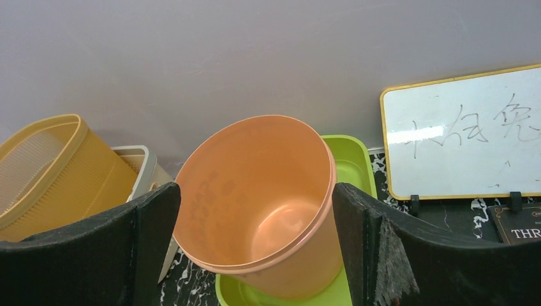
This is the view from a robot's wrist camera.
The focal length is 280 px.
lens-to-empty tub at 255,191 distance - 55.0 cm.
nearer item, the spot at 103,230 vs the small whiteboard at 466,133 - The spot at 103,230.
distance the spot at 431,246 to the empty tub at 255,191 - 49.3 cm.
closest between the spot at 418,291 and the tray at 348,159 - The spot at 418,291.
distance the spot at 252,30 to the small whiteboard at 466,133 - 40.9 cm.
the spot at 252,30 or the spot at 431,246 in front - The spot at 431,246.
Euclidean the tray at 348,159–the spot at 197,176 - 33.4 cm.
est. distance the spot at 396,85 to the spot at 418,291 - 51.6 cm.
